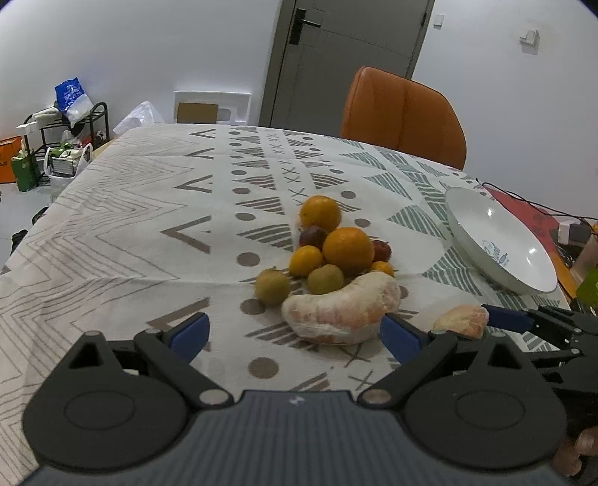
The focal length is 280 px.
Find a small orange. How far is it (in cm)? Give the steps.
Pixel: (347, 248)
Edges: (328, 235), (371, 263)
Size in pixels = sqrt((371 - 328)^2 + (263 - 235)^2) = 51 px
True size: about 4.1 cm
Distance from the camera = focal length * true size / size in pixels = 280 * 4.1 / 51 = 22.5 cm
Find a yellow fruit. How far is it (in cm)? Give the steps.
Pixel: (320, 211)
Edges: (301, 209), (340, 216)
Size in pixels = sqrt((340 - 301)^2 + (216 - 209)^2) = 40 px
True size: about 3.6 cm
Distance from the camera = focal length * true size / size in pixels = 280 * 3.6 / 40 = 25.2 cm
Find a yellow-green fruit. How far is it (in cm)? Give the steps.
Pixel: (327, 279)
Edges: (307, 285), (342, 273)
Size in pixels = sqrt((342 - 307)^2 + (285 - 273)^2) = 37 px
True size: about 2.7 cm
Distance from the camera = focal length * true size / size in pixels = 280 * 2.7 / 37 = 20.4 cm
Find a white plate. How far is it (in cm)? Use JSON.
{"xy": [499, 243], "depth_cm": 33.5}
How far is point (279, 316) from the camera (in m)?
0.191
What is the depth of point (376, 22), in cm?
118.1
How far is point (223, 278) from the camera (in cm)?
20.5
